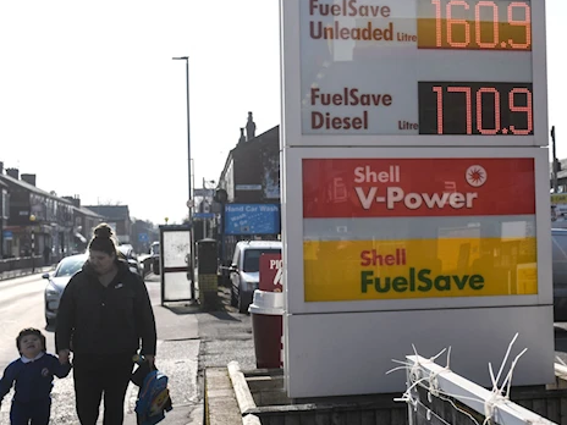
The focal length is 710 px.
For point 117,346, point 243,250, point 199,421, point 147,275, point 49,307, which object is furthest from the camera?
point 147,275

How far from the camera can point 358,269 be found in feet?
17.7

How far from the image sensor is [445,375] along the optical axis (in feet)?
9.60

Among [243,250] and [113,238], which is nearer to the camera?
[113,238]

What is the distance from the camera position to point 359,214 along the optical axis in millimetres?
5406

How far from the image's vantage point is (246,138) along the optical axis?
70.2 m

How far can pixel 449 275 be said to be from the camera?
554 cm

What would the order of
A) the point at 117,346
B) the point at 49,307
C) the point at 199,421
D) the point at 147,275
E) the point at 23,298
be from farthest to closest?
the point at 147,275 → the point at 23,298 → the point at 49,307 → the point at 199,421 → the point at 117,346

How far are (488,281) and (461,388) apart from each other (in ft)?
9.93

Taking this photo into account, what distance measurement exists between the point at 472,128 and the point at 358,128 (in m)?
0.91

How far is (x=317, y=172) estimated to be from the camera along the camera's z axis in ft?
17.6

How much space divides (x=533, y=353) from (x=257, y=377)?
2.33m

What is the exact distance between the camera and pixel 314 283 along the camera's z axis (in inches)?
209

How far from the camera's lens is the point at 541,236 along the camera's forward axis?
5.66 metres

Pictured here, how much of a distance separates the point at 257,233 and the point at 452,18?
29.6 m

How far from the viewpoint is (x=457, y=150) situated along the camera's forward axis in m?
5.58

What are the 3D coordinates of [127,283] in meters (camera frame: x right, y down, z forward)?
(-1.18, 0.54, 5.37)

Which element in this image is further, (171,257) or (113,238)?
(171,257)

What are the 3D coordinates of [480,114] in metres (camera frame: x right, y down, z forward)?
(1.56, -0.78, 5.64)

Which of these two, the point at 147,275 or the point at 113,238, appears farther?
the point at 147,275

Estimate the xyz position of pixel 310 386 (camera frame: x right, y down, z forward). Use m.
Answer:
(0.20, 1.30, 5.31)

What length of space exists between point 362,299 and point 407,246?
1.78ft

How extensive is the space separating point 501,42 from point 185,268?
1740 cm
